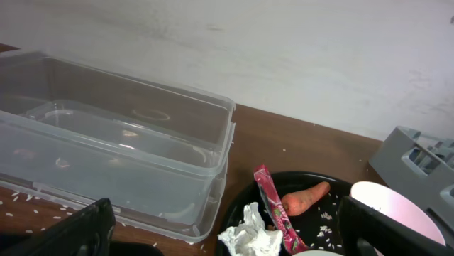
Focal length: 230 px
the shallow black tray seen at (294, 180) horizontal offset from tool tip: Right by 11 centimetres
remaining TCP advance to the shallow black tray: 24 centimetres
